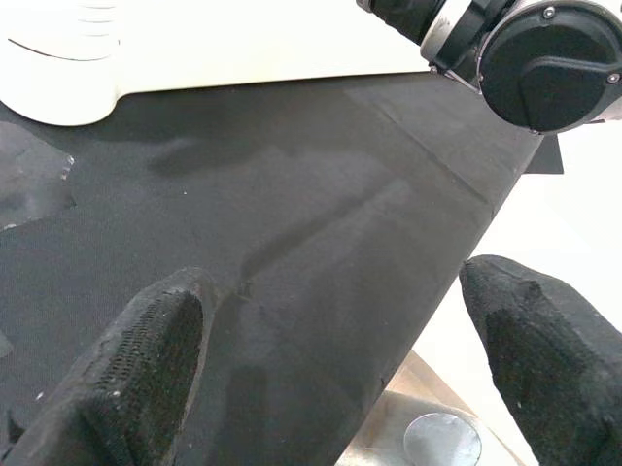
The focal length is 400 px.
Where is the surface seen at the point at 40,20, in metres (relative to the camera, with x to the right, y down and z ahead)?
(-0.118, -0.092, 0.169)

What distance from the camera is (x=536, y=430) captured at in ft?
0.24

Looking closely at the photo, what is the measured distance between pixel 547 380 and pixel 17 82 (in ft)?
0.82

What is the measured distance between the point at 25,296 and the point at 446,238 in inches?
10.82

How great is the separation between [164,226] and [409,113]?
30.6 cm

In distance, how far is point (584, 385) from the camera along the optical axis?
60 millimetres

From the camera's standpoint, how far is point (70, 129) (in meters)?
0.22

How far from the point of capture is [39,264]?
6.78 inches

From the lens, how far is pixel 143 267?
19.2 centimetres

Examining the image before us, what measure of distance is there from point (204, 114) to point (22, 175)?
120 mm

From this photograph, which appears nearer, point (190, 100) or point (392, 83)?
point (190, 100)

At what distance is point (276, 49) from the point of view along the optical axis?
316 millimetres

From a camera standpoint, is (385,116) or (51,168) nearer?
(51,168)

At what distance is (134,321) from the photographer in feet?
0.24

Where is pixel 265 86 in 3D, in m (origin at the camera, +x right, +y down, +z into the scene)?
(-0.041, -0.126, 0.332)

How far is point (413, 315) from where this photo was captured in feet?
0.82

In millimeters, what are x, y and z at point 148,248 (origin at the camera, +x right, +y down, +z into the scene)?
(-84, 6, 199)

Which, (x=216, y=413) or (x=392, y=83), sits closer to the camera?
(x=216, y=413)

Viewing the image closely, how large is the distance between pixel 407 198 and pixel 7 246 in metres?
0.27

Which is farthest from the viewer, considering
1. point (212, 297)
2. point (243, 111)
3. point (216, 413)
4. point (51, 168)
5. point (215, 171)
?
point (243, 111)

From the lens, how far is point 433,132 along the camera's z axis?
0.42 m

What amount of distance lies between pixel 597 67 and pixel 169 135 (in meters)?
0.23

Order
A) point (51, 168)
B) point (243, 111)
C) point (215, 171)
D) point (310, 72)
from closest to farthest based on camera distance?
1. point (51, 168)
2. point (215, 171)
3. point (243, 111)
4. point (310, 72)
